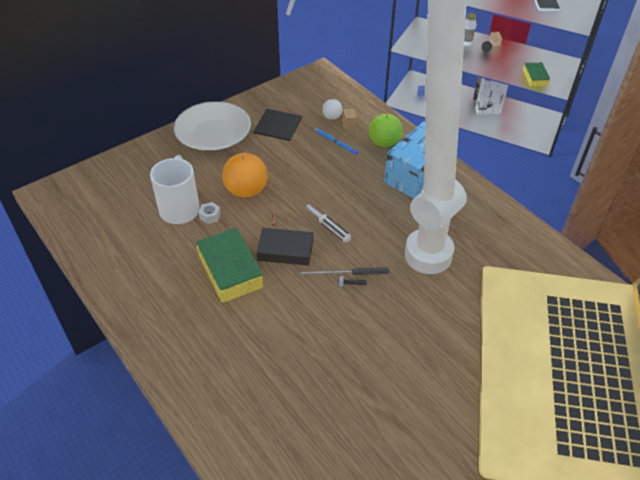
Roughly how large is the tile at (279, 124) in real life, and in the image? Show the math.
Real size ≈ 7.3 cm
Edge pixels: (260, 121), (296, 128)
Size in the image = sqrt((296 - 260)^2 + (128 - 121)^2) = 37 px
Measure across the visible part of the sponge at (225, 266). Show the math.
Real size ≈ 7.4 cm
Edge pixels: (208, 275), (250, 254)
Size in the image = sqrt((250 - 208)^2 + (275 - 254)^2) = 47 px
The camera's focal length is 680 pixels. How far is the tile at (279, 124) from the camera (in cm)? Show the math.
Distance from the camera = focal length * real size / size in the image = 680 * 7.3 / 37 = 134.2 cm
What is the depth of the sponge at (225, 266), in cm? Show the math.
Distance from the camera = focal length * real size / size in the image = 680 * 7.4 / 47 = 107.1 cm
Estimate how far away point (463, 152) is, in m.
2.496
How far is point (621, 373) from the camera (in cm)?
96.7
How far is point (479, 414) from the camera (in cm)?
92.9
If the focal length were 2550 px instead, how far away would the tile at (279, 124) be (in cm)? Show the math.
Distance from the camera = focal length * real size / size in the image = 2550 * 7.3 / 37 = 503.1 cm
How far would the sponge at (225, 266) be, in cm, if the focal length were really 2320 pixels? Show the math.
Distance from the camera = focal length * real size / size in the image = 2320 * 7.4 / 47 = 365.3 cm
